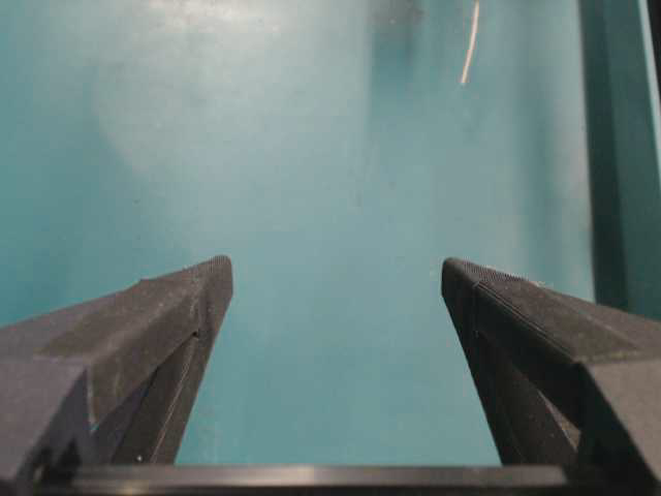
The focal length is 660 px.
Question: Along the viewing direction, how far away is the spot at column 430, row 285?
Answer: 10.5 in

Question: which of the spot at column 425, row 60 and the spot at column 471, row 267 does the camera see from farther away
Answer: The spot at column 425, row 60

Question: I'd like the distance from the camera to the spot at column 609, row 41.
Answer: 13.0 in

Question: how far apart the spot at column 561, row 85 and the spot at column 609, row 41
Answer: 1.6 in

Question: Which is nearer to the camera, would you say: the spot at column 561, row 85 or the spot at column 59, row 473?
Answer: The spot at column 59, row 473

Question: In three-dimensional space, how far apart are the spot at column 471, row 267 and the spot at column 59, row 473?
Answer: 4.0 in

